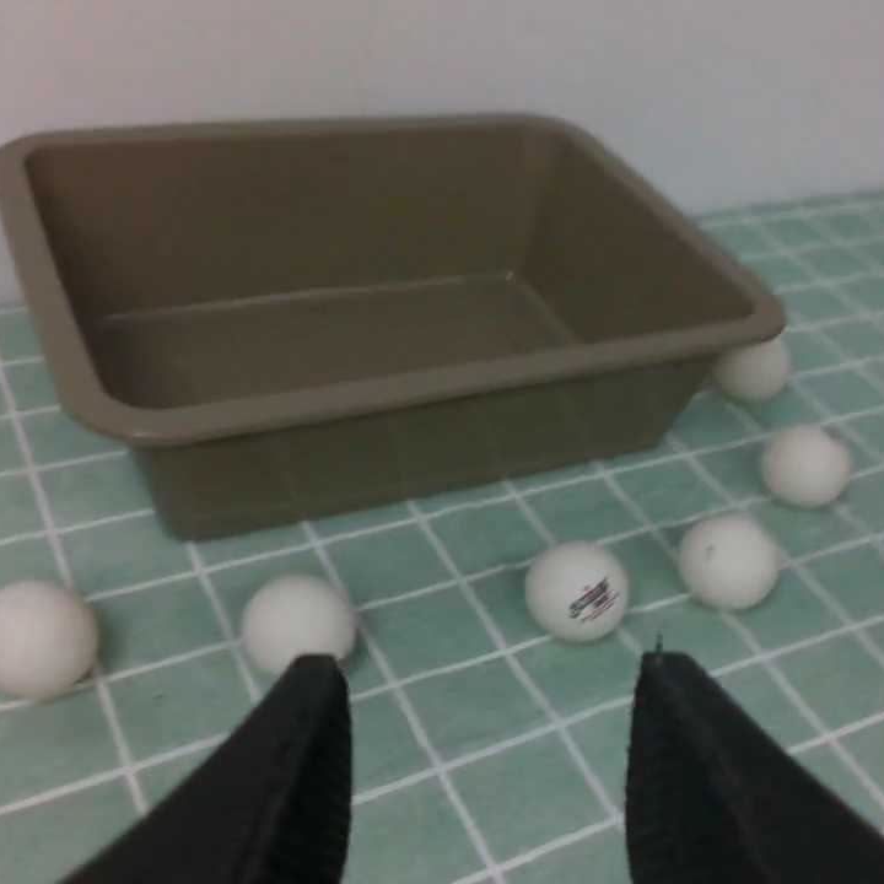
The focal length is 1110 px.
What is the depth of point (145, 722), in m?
0.385
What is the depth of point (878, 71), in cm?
72.4
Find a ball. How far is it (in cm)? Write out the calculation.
Location: (32, 630)
Edges: (34, 582), (34, 699)
Apparent span = 699 - 582 = 117 px
True span ≈ 3.9 cm
Distance from the camera = focal length · true span / apparent span = 1110 · 3.9 / 117 = 37.0 cm
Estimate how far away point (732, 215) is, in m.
0.754
